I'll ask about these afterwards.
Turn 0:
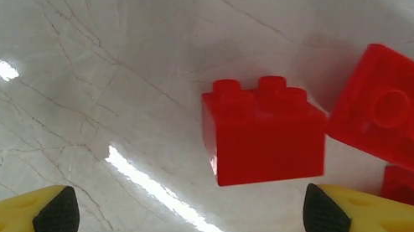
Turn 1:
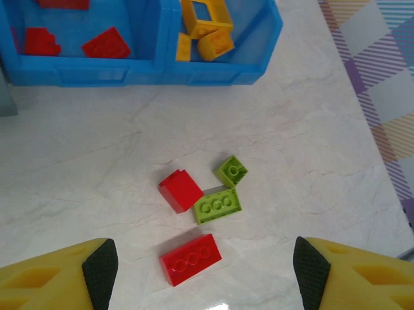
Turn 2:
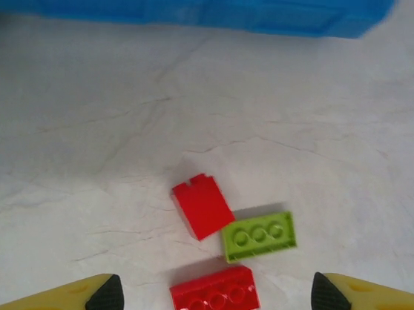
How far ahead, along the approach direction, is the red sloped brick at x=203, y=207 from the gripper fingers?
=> around 0.11 m
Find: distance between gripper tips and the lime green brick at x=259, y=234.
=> around 0.16 m
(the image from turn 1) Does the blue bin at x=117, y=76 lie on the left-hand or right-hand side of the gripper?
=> left
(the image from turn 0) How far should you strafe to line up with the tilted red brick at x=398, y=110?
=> right by 0.06 m
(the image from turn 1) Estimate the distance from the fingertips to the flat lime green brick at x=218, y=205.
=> around 0.24 m
